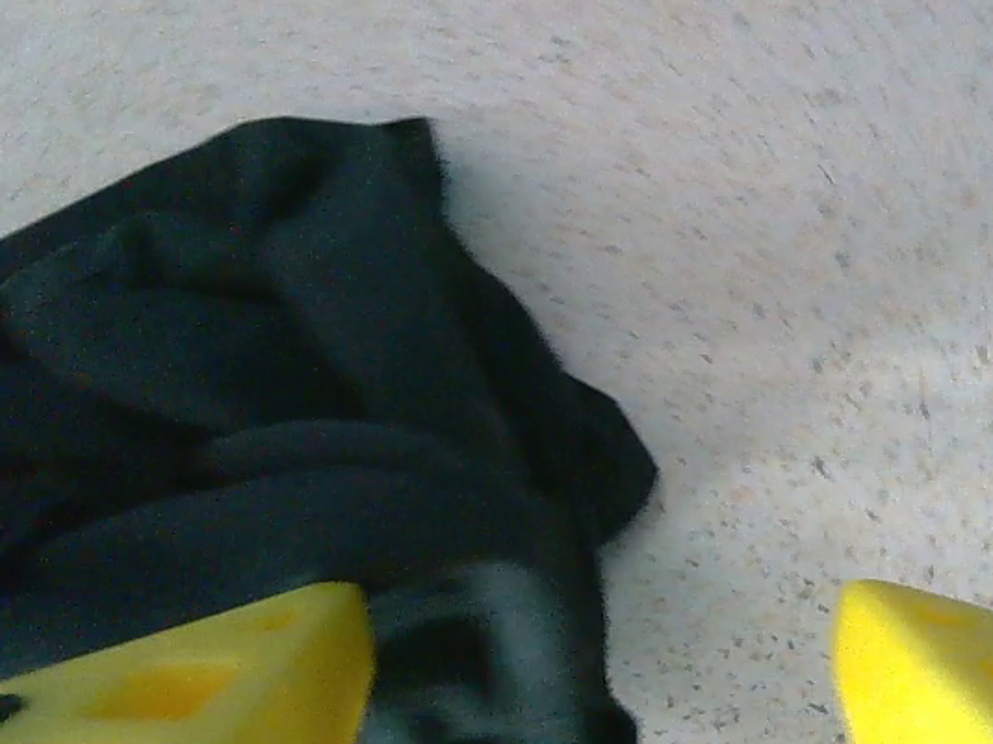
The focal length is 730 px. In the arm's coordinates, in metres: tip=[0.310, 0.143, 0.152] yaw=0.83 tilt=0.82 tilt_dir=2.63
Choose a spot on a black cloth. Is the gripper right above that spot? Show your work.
Black cloth: pixel (266, 386)
Spot straight below the gripper: (709, 608)
Gap right in the picture ≈ -0.088 m
Gap up in the picture ≈ 0.049 m
Picture right, in the arm's axes = (cos(yaw), sin(yaw)) = (cos(0.83), sin(0.83)) = (0.675, 0.738)
Picture up, in the arm's axes = (-sin(yaw), cos(yaw)) = (-0.738, 0.675)
Move = gap right × picture right + gap up × picture up = -0.088 × (0.675, 0.738) + 0.049 × (-0.738, 0.675) = (-0.096, -0.032) m
Goal = tip + move = (0.310, 0.143) + (-0.096, -0.032) = (0.214, 0.111) m
Length of the move = √((-0.096)² + (-0.032)²) = 0.101 m
Lined up (within 0.02 m)? 0.101 ≥ 0.02, so no
